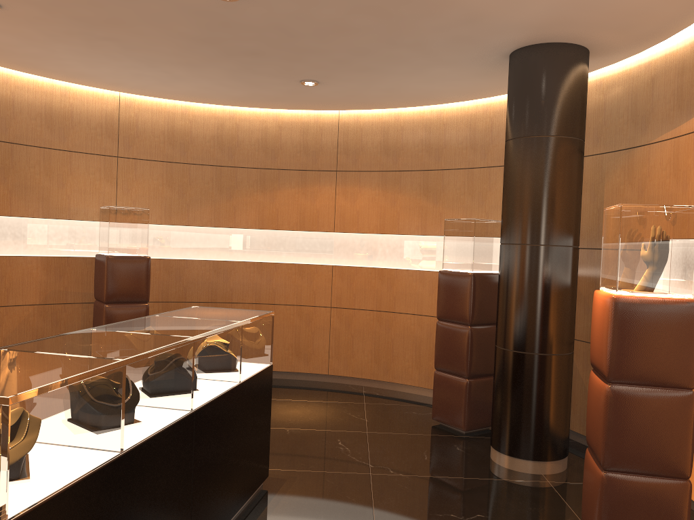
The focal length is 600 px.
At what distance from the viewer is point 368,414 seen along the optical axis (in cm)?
610

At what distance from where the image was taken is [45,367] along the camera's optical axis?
2.16 meters

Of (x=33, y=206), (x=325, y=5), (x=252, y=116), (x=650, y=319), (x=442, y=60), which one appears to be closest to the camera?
(x=650, y=319)

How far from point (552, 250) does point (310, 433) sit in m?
2.63

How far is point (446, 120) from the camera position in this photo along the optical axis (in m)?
6.74

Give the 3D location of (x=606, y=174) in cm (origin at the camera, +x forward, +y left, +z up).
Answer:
(519, -224, 74)

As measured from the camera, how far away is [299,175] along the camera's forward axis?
290 inches

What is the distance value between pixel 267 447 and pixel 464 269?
2496mm

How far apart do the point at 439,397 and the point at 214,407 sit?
3.05 m

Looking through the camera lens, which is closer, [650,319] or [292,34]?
[650,319]

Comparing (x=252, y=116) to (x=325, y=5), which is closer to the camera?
(x=325, y=5)

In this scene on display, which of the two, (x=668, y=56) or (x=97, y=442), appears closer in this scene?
(x=97, y=442)

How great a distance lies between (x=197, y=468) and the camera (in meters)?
3.06

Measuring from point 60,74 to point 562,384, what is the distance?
18.3 feet

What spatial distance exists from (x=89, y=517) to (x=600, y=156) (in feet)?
15.7

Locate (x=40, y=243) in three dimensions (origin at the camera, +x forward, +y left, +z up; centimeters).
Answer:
(637, 325, 18)

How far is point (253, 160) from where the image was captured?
290 inches

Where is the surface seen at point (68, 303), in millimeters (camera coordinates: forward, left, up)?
(6608, 3059, -481)

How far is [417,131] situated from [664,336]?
427 centimetres

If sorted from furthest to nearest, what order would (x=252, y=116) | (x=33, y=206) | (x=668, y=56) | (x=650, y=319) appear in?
(x=252, y=116) > (x=33, y=206) > (x=668, y=56) > (x=650, y=319)

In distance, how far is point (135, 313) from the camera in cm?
619

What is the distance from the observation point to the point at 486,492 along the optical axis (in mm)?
4251

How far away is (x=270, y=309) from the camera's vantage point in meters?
7.43
